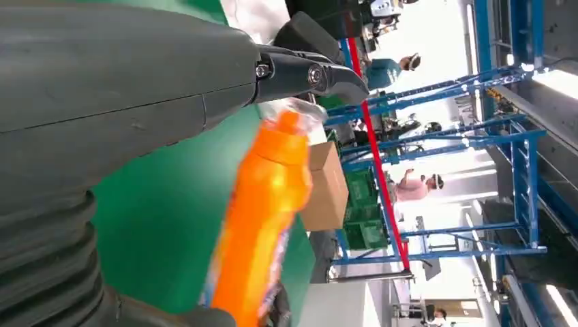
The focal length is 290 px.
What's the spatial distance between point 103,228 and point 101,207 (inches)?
about 1.0in

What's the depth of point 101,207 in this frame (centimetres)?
about 34.4cm

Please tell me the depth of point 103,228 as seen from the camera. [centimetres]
about 34.2cm

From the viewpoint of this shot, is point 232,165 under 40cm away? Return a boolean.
false

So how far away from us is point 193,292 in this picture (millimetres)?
about 461mm

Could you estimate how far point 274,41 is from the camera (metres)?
about 0.951m

